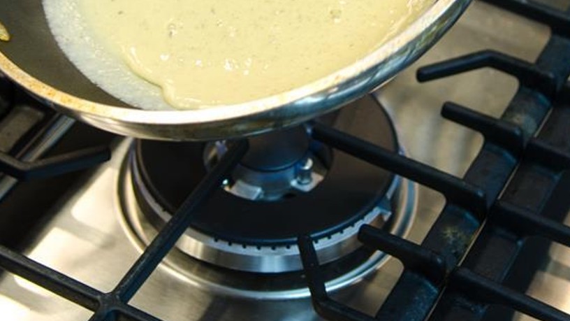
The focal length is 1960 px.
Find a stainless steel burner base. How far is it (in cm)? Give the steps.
Pixel: (259, 260)
Endpoints: (133, 242), (404, 233)
Apparent span = √((404 - 133)² + (242 - 233)²) = 271 px
Real span ≈ 12.8 cm
Distance from the camera = focal length · real span / apparent span = 1960 · 12.8 / 271 = 92.6 cm
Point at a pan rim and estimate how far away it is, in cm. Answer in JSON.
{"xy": [302, 94], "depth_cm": 78.8}
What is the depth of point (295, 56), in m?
0.863
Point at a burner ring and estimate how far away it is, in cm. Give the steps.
Pixel: (282, 214)
Endpoints: (142, 198), (394, 176)
Apparent span = √((394 - 142)² + (198 - 176)²) = 253 px
Real span ≈ 12.1 cm
Distance from the camera = focal length · real span / apparent span = 1960 · 12.1 / 253 = 93.7 cm
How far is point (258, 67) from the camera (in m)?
0.861
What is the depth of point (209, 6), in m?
0.889
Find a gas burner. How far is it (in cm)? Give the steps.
Pixel: (270, 205)
Endpoints: (126, 215), (411, 194)
Apparent span = √((411 - 126)² + (215 - 194)²) = 286 px
Real span ≈ 13.7 cm
Distance from the camera = focal length · real span / apparent span = 1960 · 13.7 / 286 = 93.9 cm
